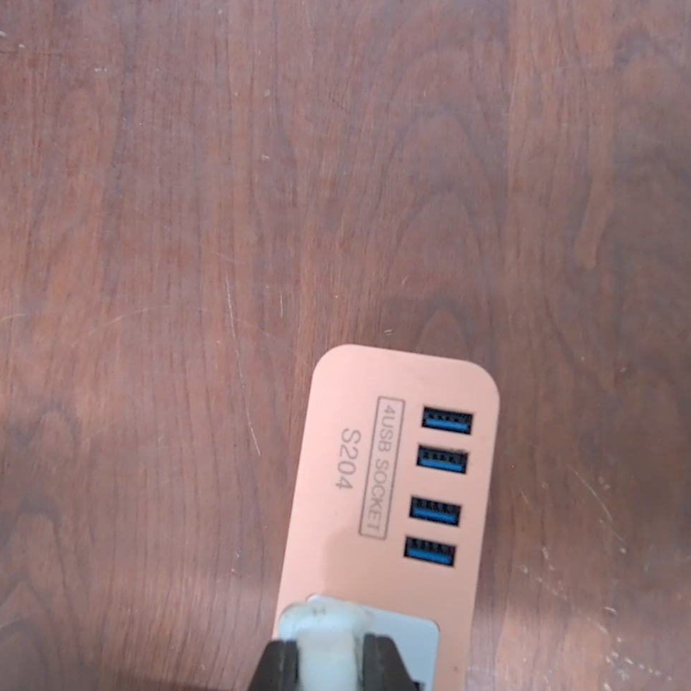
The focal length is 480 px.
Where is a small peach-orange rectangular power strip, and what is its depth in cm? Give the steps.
Position in the image: (361, 493)
Endpoints: (286, 535), (481, 561)
Span in pixels = sqrt((481 - 286)^2 + (561 - 535)^2) = 197 px
Physical span ≈ 6.3 cm
Distance from the camera = focal length * physical span / span in pixels = 480 * 6.3 / 197 = 15.4 cm
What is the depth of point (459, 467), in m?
0.154
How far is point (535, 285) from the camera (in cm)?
15.7
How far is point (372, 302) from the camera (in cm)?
16.4
